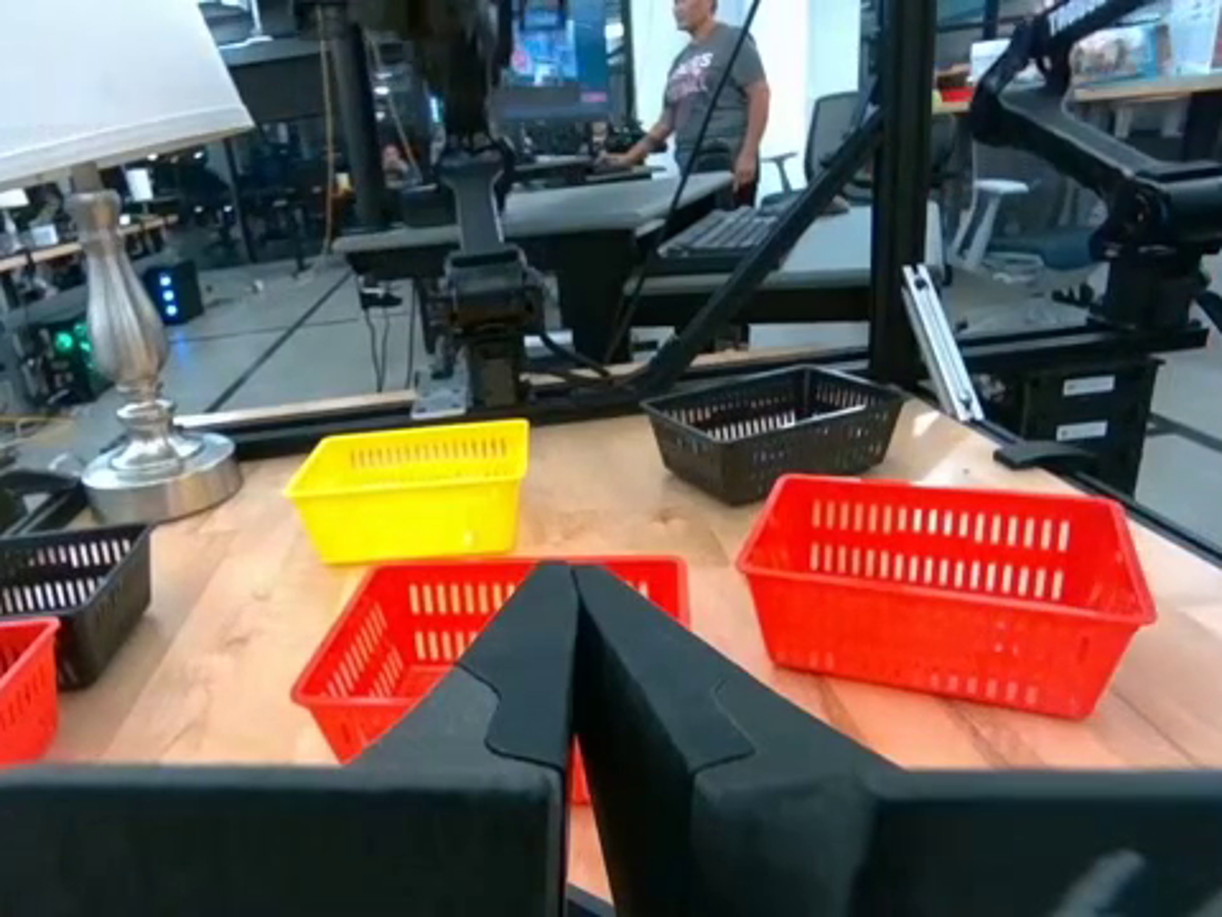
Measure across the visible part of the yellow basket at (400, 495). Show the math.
True size: about 14.0 cm
Edges: (294, 503), (520, 485)
Size in the image = sqrt((520 - 294)^2 + (503 - 485)^2) = 227 px
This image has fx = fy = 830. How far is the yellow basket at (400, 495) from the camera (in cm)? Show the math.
Depth = focal length * true size / size in the image = 830 * 14.0 / 227 = 51.2 cm
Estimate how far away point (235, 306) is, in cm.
605.2
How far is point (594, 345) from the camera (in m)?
1.034
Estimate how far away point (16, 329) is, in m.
3.682
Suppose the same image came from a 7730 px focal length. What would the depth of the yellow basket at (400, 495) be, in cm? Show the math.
Depth = focal length * true size / size in the image = 7730 * 14.0 / 227 = 476.7 cm
